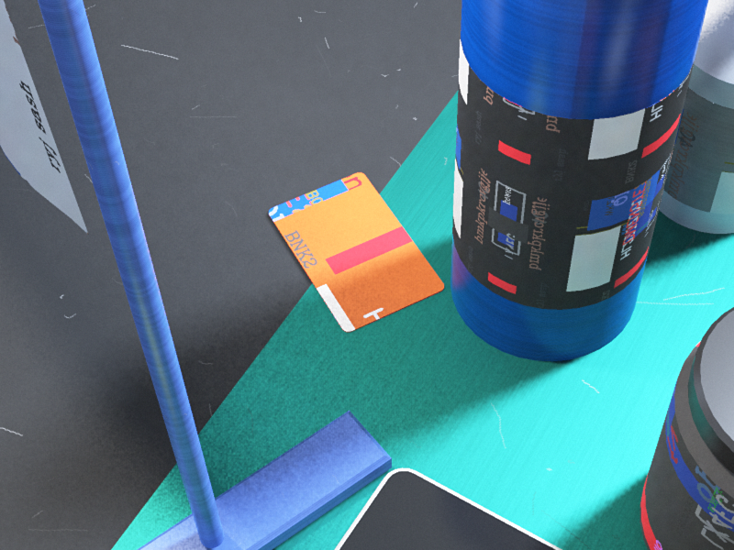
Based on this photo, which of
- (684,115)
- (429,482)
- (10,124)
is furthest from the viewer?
(684,115)

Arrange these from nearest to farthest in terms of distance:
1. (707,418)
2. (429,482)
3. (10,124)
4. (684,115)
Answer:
(707,418) → (10,124) → (429,482) → (684,115)

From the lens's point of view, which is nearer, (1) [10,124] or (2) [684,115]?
(1) [10,124]

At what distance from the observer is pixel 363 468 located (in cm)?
52.5

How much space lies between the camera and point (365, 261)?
606mm

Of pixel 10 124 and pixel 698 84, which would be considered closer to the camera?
pixel 10 124

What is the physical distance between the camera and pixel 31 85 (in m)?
0.427

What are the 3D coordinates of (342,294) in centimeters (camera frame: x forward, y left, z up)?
(59.4, 1.2, -0.9)

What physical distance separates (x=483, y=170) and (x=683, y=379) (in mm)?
112

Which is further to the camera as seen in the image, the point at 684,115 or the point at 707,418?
the point at 684,115

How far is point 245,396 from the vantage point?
0.562m

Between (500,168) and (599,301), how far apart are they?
0.091m

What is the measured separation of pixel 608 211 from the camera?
1.606 feet

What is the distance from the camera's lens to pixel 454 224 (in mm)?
552

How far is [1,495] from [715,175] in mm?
350

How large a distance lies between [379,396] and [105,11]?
12.14 inches

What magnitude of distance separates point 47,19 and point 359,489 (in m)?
0.292

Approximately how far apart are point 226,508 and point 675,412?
187 millimetres

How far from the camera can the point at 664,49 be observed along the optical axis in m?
0.429

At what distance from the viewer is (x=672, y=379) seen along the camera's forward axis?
56.2cm

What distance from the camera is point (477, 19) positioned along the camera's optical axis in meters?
0.443

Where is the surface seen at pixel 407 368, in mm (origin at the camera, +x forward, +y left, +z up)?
(569, -19, -42)

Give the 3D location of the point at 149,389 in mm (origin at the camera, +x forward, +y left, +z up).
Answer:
(568, 98, -52)
